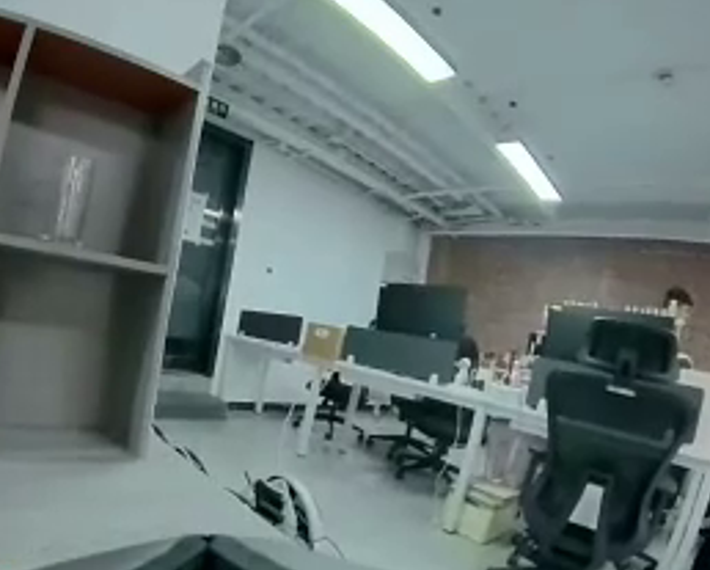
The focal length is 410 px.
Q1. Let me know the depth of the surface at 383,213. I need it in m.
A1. It's about 5.552 metres away.

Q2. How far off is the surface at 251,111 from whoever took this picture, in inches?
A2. The surface at 251,111 sits about 145.4 inches away.

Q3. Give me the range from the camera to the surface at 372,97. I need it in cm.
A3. Approximately 348.5 centimetres.

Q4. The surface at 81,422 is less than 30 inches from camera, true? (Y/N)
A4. Y

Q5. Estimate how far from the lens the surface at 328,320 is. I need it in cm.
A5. Its depth is about 494.0 centimetres.

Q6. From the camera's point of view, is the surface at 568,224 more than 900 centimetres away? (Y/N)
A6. N

